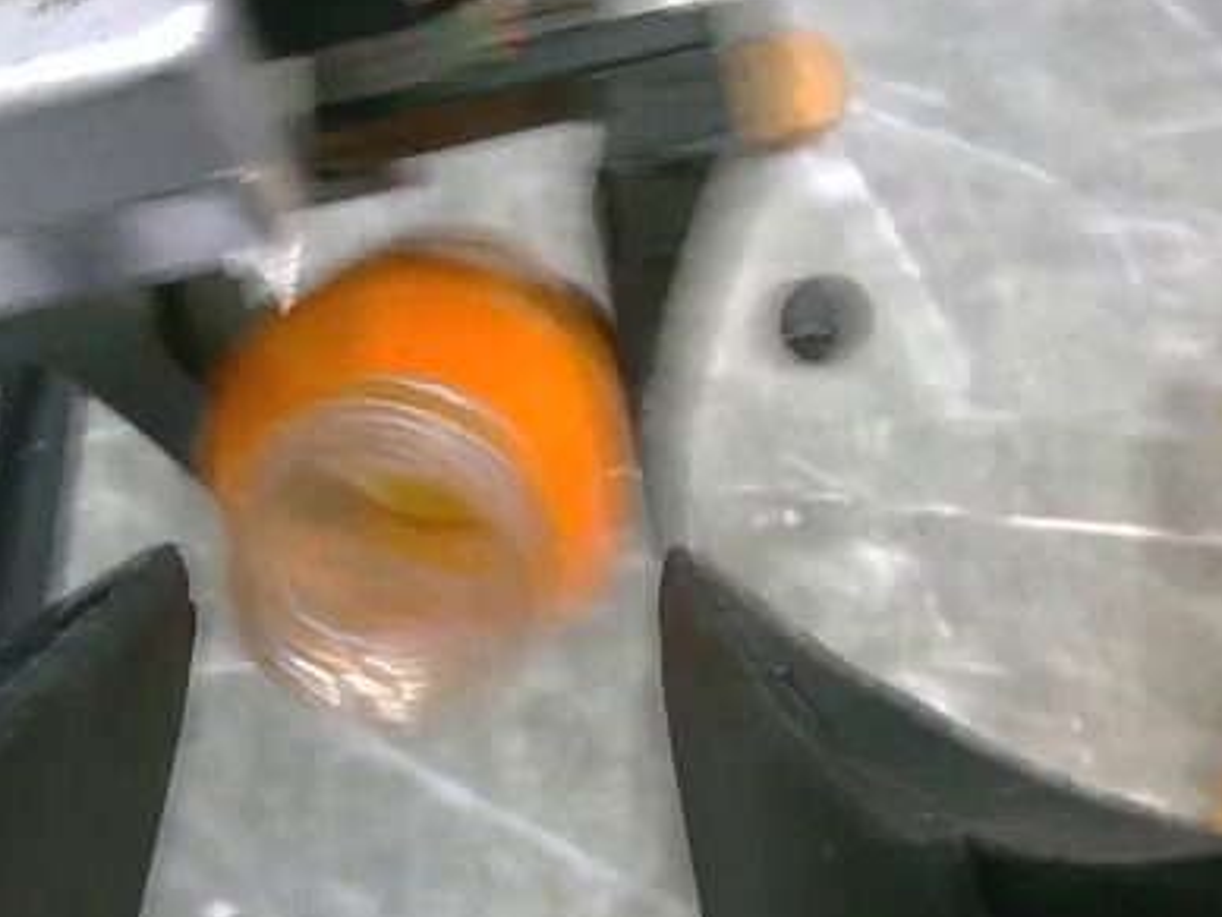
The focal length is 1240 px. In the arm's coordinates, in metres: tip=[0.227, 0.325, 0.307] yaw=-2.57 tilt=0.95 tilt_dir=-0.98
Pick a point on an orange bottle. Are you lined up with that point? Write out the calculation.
Orange bottle: pixel (417, 442)
Going straight down, the gripper lands at: (428, 576)
Error right in the picture: about -0.001 m
Error up in the picture: about 0.017 m
Picture right, in the arm's axes = (cos(yaw), sin(yaw)) = (cos(-2.57), sin(-2.57)) = (-0.841, -0.541)
Picture up, in the arm's axes = (-sin(yaw), cos(yaw)) = (0.541, -0.841)
Move = error right * picture right + error up * picture up = -0.001 * (-0.841, -0.541) + 0.017 * (0.541, -0.841) = (0.010, -0.014) m
Target = tip + move = (0.227, 0.325) + (0.010, -0.014) = (0.237, 0.311) m
Distance to move = sqrt(0.010^2 + (-0.014)^2) = 0.017 m
Lined up (within 0.02 m)? 0.017 < 0.02, so yes
